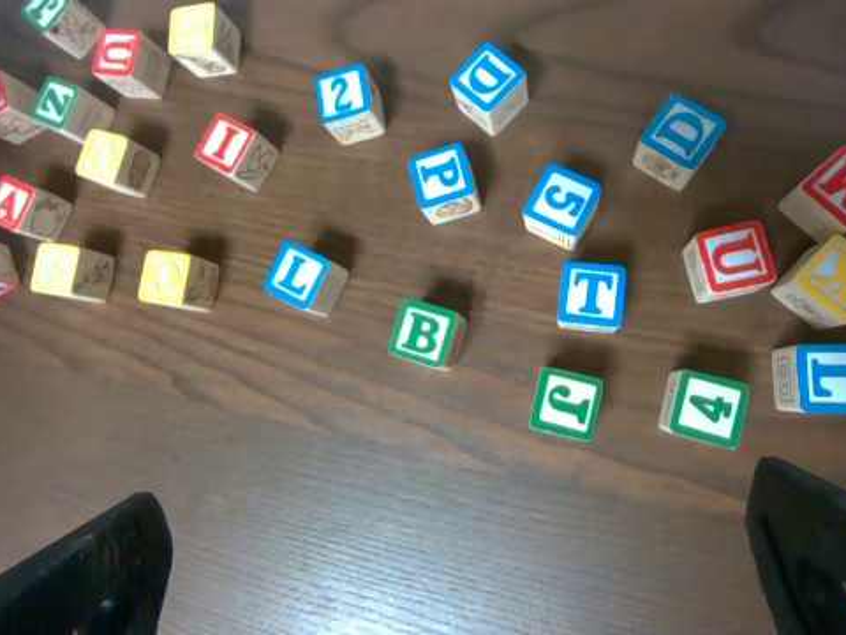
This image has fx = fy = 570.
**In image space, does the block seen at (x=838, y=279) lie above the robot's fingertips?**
yes

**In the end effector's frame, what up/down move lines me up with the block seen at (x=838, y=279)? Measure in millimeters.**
down: 20

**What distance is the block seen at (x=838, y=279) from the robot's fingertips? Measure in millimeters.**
247

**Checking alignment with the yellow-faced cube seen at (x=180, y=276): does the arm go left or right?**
left

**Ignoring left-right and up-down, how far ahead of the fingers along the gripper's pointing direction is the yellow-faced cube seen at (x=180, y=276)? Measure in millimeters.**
229

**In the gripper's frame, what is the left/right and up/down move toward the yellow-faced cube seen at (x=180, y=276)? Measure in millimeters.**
left: 147, then down: 43

